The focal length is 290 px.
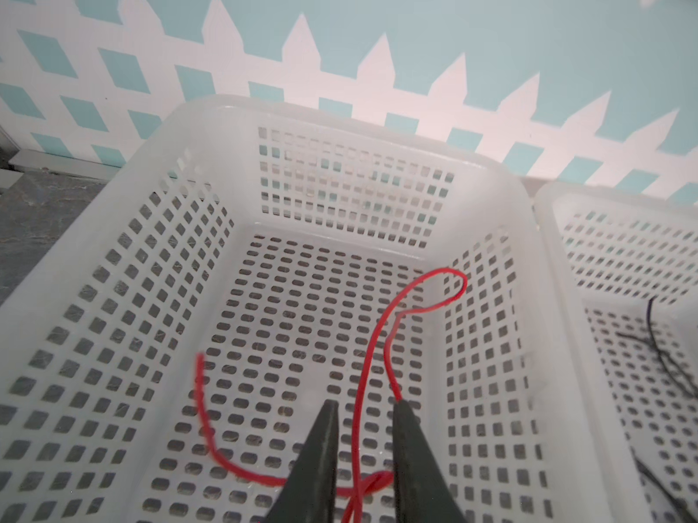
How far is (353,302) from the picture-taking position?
0.26m

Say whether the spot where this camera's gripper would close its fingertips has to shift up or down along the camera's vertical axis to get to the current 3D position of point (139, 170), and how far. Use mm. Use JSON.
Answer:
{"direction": "up", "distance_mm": 98}

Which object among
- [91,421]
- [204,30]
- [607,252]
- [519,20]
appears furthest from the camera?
[607,252]

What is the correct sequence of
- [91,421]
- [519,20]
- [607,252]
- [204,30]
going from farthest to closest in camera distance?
[607,252] → [204,30] → [519,20] → [91,421]

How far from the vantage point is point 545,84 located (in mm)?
216

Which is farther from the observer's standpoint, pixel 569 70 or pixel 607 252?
pixel 607 252

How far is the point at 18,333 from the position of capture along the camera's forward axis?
0.13 m

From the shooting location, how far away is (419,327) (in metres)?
0.26

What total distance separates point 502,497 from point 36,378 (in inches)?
9.02

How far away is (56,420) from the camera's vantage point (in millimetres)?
148

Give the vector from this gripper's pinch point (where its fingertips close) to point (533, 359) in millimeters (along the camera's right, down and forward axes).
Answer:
(97, 3, 62)

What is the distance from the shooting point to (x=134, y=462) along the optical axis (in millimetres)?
188

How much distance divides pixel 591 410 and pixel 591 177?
9.08 inches

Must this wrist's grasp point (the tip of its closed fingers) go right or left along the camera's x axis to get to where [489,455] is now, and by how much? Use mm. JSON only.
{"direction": "right", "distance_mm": 78}

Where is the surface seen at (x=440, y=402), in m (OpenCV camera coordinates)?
(0.070, 0.100, 0.222)

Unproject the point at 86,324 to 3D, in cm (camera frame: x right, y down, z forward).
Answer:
(-13.2, 3.0, 15.6)

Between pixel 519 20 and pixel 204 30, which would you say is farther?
pixel 204 30

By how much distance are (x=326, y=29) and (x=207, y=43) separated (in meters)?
0.10

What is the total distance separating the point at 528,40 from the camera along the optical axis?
0.20 m

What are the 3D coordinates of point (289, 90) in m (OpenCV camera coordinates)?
(-0.050, -0.136, 0.248)

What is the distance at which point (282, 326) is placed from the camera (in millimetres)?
247

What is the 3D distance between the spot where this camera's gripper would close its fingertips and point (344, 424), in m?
0.13

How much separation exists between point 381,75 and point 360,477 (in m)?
0.27

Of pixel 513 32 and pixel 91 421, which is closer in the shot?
pixel 91 421

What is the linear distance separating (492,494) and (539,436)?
0.04m

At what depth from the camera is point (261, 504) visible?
18.9 cm

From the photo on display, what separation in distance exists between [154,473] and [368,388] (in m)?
0.14
